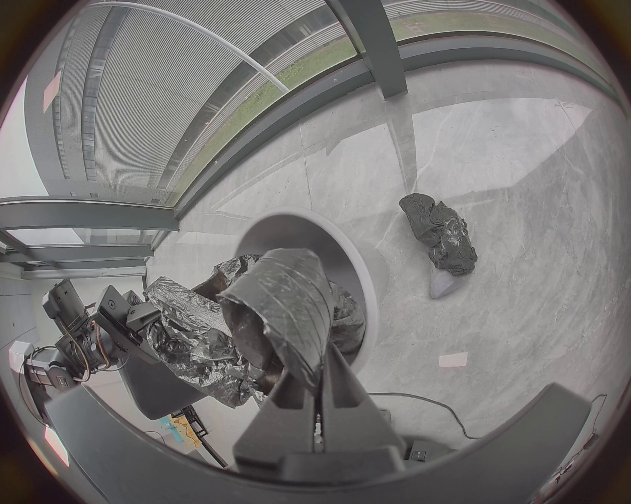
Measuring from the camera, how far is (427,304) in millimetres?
308

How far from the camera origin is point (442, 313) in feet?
0.95

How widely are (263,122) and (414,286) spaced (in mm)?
669

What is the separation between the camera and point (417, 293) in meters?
0.32

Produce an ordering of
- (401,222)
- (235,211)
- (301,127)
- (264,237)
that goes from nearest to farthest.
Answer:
1. (264,237)
2. (401,222)
3. (301,127)
4. (235,211)

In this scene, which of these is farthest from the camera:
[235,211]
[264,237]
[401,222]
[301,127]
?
[235,211]

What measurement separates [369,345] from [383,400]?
1.304ft

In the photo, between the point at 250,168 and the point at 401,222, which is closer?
the point at 401,222

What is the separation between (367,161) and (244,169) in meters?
0.49

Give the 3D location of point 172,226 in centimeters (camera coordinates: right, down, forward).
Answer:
(-104.7, -19.5, 101.4)

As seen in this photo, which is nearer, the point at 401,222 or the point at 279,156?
the point at 401,222

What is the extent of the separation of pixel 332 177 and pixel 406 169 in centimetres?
18.2

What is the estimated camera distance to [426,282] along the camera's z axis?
1.014 ft

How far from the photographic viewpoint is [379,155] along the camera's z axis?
0.35 meters

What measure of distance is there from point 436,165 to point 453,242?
0.598ft

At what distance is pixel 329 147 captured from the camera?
413mm

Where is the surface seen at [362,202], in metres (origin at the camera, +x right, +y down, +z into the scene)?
(0.109, -0.117, 0.377)

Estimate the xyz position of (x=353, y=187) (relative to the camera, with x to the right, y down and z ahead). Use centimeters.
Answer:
(9.2, -15.6, 38.5)

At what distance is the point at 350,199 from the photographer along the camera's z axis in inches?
15.41

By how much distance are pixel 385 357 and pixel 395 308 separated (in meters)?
0.13

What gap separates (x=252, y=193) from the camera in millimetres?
578

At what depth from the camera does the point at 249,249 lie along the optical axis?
24.7cm
